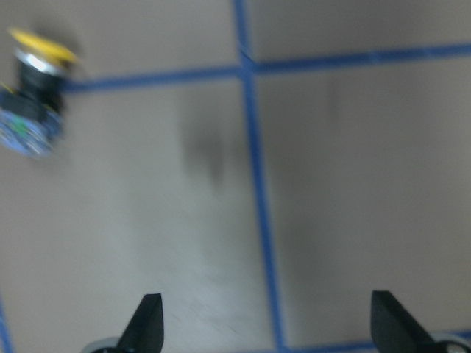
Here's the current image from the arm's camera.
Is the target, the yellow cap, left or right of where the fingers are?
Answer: left
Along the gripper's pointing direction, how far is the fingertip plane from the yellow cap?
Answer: 9.0 centimeters
